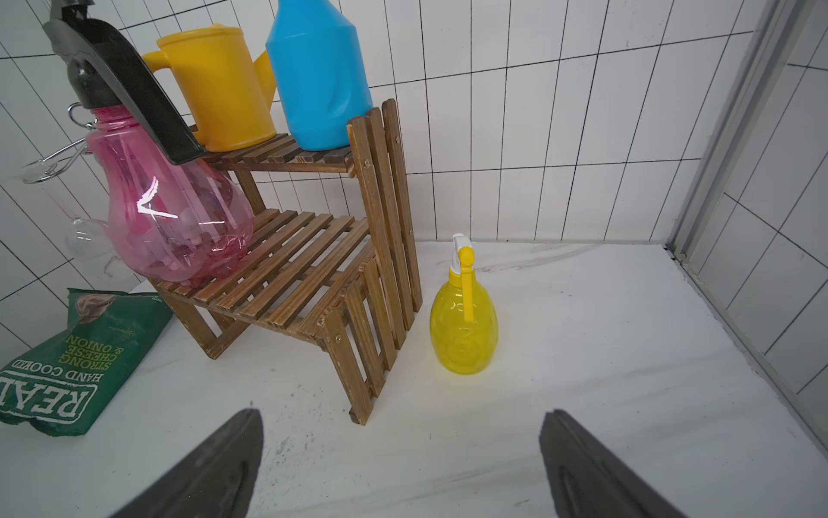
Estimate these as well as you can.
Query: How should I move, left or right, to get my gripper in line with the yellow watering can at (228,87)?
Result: left
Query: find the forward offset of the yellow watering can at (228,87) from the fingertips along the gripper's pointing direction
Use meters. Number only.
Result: 0.339
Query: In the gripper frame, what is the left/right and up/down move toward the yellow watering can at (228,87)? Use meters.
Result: left by 0.215, up by 0.105
